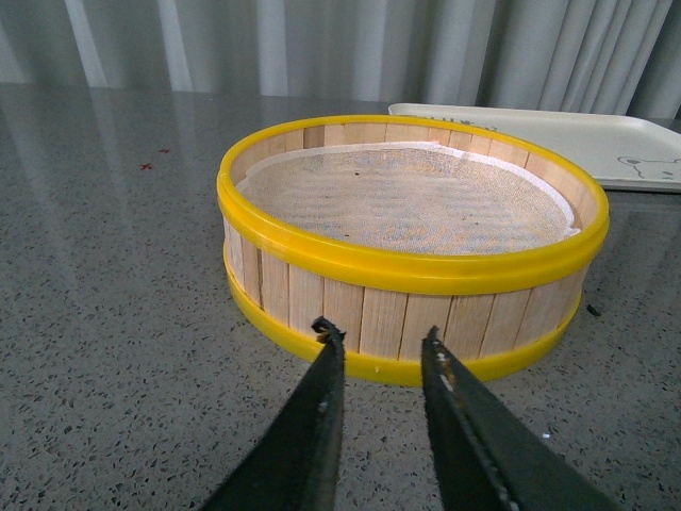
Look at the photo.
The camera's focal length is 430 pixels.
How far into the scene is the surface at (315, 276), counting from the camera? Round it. approximately 17 cm
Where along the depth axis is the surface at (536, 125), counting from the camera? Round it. approximately 64 cm
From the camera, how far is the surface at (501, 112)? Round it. approximately 66 cm
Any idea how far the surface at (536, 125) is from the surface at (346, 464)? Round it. approximately 63 cm
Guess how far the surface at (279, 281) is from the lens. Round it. approximately 19 cm
